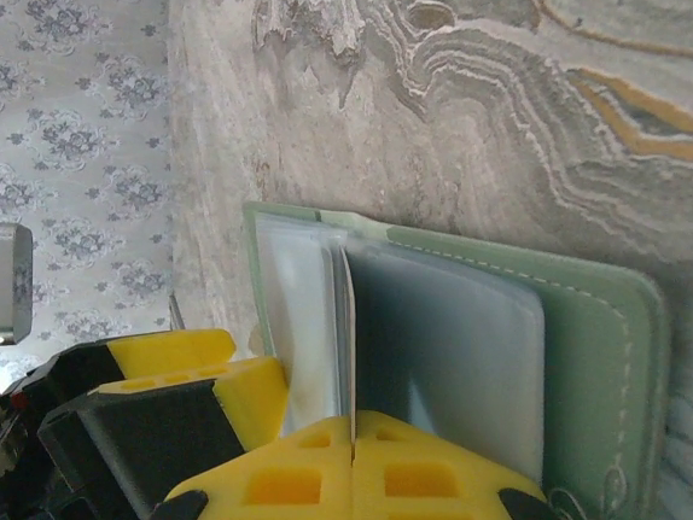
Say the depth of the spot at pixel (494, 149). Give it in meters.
0.08 m
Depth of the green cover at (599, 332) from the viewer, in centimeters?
6 cm
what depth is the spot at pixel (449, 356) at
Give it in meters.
0.09 m
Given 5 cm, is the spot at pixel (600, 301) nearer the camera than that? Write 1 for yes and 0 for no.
0
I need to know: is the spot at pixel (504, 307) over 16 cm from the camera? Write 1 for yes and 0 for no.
0
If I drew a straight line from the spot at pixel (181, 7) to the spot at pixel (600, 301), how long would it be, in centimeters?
39 cm
